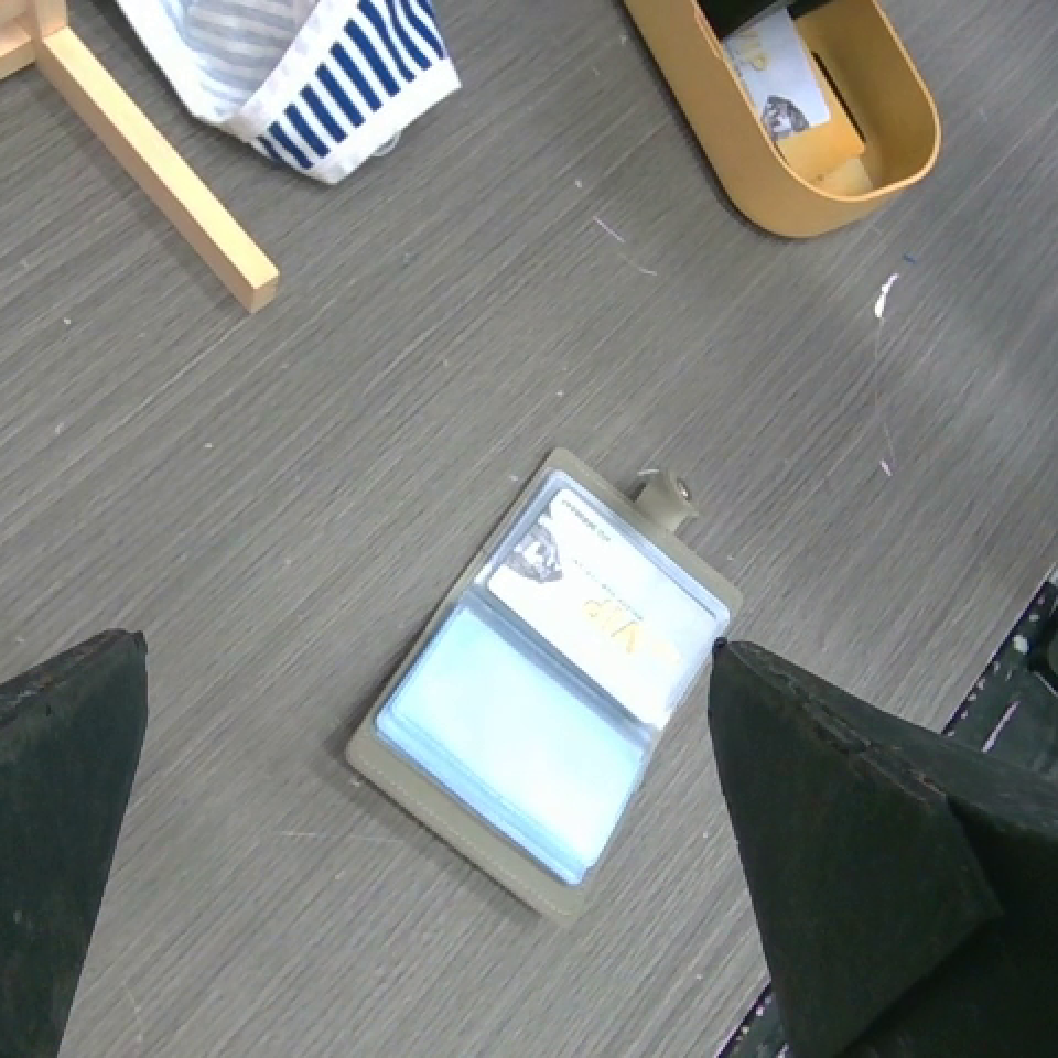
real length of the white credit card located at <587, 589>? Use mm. about 89 mm
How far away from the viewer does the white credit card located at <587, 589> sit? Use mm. about 377 mm
